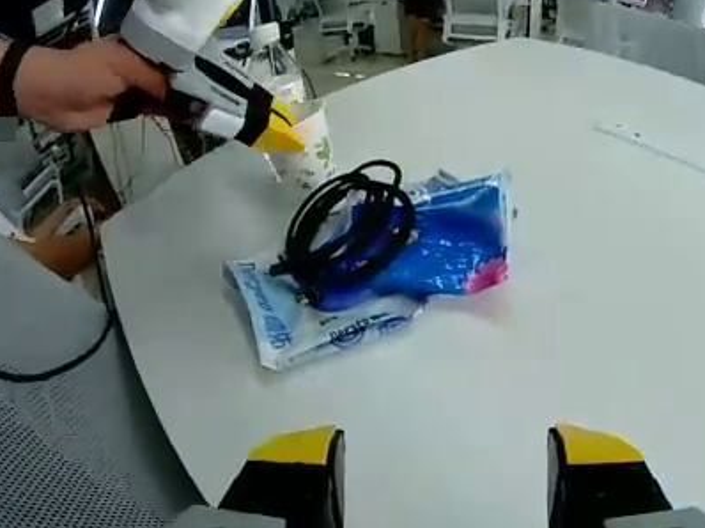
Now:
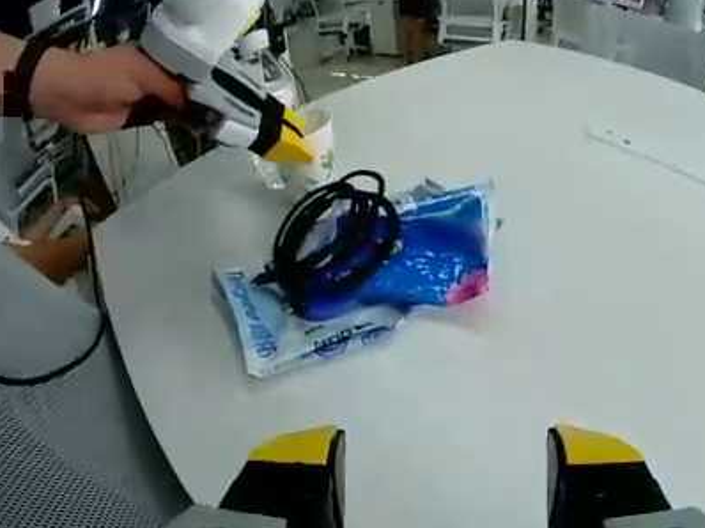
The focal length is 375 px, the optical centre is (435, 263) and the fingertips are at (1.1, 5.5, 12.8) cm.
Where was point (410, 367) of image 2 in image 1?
[425, 360]
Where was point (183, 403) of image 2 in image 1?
[194, 396]
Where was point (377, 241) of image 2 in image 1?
[393, 231]
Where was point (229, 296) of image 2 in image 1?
[242, 288]
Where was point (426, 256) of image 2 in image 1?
[442, 245]
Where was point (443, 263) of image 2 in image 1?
[461, 252]
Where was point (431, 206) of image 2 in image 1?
[446, 196]
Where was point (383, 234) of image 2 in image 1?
[399, 224]
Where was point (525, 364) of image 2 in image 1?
[542, 353]
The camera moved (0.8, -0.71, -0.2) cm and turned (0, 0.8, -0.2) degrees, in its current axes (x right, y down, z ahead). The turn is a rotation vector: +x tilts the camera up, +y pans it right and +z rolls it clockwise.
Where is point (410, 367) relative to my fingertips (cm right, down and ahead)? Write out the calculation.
In image 1: (425, 360)
Lens distortion: too large to triangulate
Depth ≈ 22.9 cm
Right of the camera ≈ -1.6 cm
Down from the camera ≈ 6.5 cm
Offset = (right, down, depth) − fingertips = (-1.6, 6.5, 22.9) − (1.1, 5.5, 12.8) = (-2.7, 1.0, 10.1) cm
Would the fingertips close on that exact spot? no
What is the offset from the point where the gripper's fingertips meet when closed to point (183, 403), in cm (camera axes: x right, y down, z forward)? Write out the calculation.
In image 1: (194, 396)
Lens distortion: too large to triangulate
Depth ≈ 20.4 cm
Right of the camera ≈ -17.6 cm
Down from the camera ≈ 9.7 cm
Offset = (right, down, depth) − fingertips = (-17.6, 9.7, 20.4) − (1.1, 5.5, 12.8) = (-18.7, 4.2, 7.6) cm
Would the fingertips close on that exact spot? no
